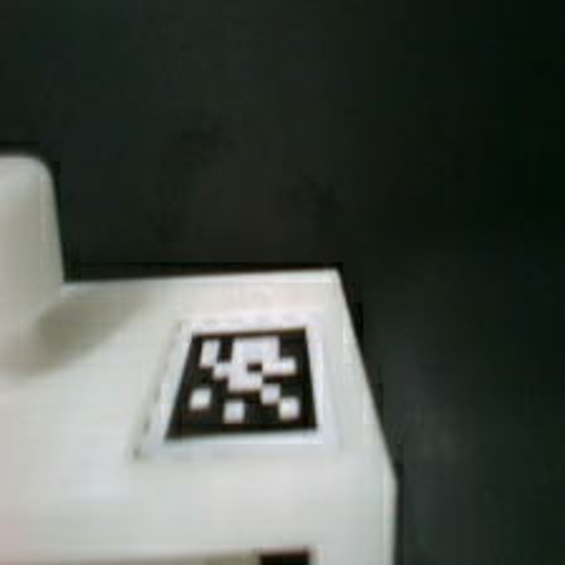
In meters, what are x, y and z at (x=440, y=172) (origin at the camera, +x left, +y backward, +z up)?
(-0.036, -0.093, 0.014)

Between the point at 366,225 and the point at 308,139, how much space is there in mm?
18

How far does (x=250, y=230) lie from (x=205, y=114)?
0.70 inches

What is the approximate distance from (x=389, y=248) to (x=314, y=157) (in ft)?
0.072

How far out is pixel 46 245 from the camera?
0.279 feet

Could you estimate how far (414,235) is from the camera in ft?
0.313

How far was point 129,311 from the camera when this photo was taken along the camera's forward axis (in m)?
0.085

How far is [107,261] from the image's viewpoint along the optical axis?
94 mm

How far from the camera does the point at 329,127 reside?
0.298 ft

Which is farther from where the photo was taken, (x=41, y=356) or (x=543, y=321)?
(x=543, y=321)

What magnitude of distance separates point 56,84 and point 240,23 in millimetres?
41

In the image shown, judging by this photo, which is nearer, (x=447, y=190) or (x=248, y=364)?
(x=248, y=364)

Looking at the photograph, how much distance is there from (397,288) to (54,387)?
73 millimetres

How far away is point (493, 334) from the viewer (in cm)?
10.0

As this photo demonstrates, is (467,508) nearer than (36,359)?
No

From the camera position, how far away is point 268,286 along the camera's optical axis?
92mm

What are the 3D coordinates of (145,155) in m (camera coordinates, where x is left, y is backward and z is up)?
(0.032, -0.090, 0.016)

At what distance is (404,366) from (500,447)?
0.029 metres

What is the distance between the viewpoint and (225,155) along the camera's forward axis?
9.1 centimetres

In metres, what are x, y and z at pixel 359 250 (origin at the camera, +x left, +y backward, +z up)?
(-0.017, -0.095, 0.004)

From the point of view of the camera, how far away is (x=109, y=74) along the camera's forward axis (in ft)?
0.287
